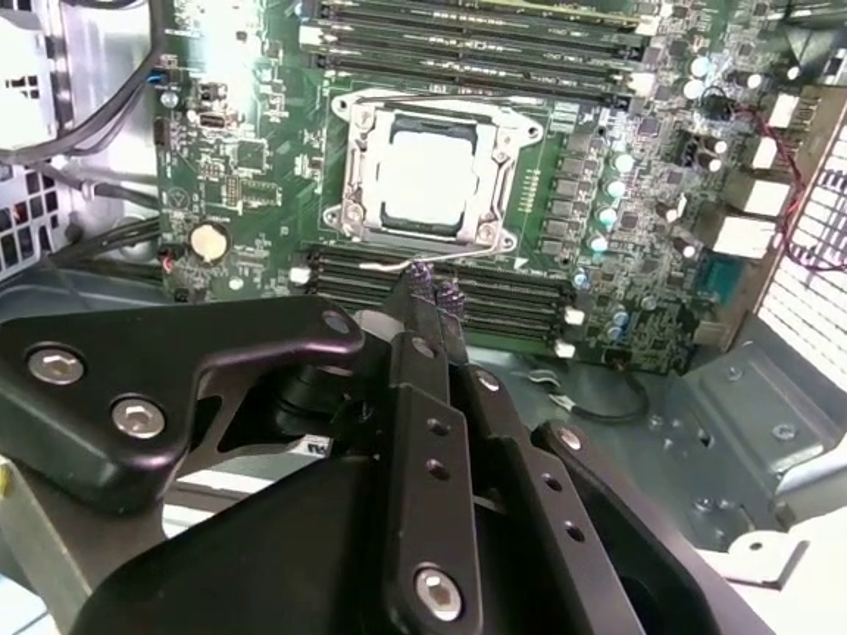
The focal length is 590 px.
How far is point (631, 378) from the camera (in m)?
0.310
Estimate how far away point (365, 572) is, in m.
0.068
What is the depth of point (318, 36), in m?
0.257
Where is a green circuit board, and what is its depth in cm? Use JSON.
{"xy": [256, 143], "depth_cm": 29.8}
